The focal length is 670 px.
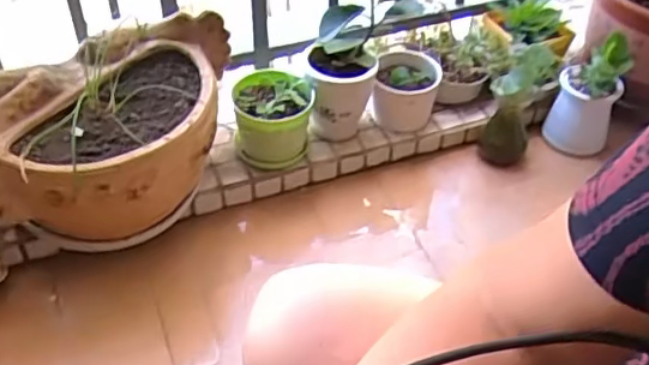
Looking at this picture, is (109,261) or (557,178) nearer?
(109,261)

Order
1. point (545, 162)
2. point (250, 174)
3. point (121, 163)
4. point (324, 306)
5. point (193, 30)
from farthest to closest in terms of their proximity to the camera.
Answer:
point (545, 162) > point (250, 174) > point (193, 30) > point (121, 163) > point (324, 306)

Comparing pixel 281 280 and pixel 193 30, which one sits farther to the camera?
pixel 193 30

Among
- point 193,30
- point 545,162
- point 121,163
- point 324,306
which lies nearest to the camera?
point 324,306

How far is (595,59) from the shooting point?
3.692 feet

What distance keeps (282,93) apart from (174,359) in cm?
43.0

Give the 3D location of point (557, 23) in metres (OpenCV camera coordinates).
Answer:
(0.429, -0.293, 1.227)

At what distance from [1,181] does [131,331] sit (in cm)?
25.9

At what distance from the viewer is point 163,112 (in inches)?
36.18

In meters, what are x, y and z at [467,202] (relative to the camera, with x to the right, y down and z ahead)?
(0.247, 0.034, 1.164)

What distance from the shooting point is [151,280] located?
97.6 cm

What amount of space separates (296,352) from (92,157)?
0.55m

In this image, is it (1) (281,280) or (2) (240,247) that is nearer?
(1) (281,280)

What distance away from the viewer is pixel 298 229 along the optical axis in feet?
3.78

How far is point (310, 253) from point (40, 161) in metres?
0.40

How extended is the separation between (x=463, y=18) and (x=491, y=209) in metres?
0.38

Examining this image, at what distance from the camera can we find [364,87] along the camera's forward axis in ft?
3.55

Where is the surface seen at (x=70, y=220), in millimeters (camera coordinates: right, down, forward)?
(-321, 48, 859)

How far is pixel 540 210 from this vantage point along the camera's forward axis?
116.4 cm

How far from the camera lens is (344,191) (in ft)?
3.82

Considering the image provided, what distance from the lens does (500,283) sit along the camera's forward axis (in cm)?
34.5

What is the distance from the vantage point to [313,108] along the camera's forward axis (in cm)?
108.6

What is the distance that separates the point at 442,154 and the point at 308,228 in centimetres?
27.7
